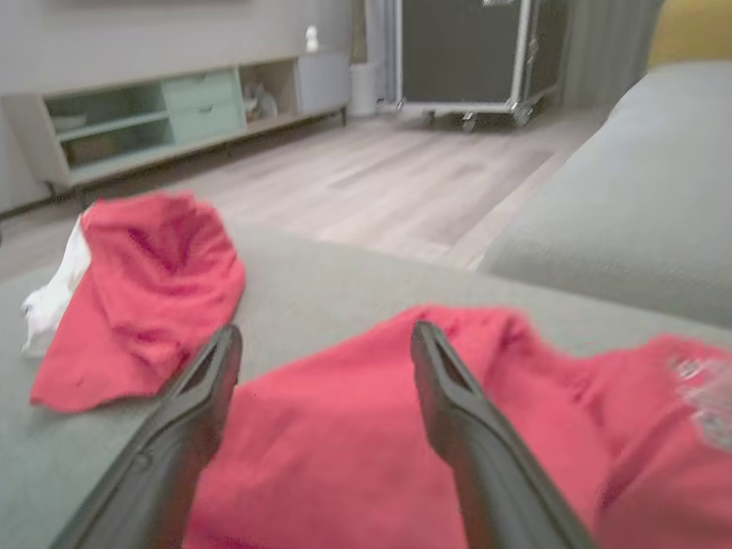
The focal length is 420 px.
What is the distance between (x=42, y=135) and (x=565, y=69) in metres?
3.17

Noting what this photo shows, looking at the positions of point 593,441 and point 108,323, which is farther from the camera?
point 108,323

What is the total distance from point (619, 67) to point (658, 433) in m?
3.51

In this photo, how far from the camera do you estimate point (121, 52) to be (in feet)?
6.54

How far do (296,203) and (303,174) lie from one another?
40.5 cm

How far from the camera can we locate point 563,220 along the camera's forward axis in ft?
1.84

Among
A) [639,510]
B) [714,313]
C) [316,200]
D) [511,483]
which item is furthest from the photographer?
[316,200]

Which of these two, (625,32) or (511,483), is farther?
(625,32)

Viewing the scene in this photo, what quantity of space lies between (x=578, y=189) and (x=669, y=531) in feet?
1.90

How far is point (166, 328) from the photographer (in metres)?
0.27

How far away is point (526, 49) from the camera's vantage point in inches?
89.78

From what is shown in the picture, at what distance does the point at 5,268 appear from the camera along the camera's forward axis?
1312mm

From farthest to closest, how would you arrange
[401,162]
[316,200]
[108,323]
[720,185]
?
[401,162] > [316,200] > [720,185] > [108,323]

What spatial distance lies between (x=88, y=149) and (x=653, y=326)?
2.23 metres

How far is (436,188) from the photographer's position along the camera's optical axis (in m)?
1.77

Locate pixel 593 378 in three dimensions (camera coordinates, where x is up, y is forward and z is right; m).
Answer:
(-0.044, 0.183, 0.094)

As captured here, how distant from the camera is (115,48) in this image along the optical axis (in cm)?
197.1

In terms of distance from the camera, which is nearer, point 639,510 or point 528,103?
point 639,510

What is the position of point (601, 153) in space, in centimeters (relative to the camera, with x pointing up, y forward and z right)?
(21.1, 79.6, 41.0)

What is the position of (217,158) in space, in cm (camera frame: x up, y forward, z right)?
(69.9, 251.3, -89.6)

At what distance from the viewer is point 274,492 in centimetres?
12.2

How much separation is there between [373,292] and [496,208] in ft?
4.20

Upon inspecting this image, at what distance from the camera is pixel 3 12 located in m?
1.57
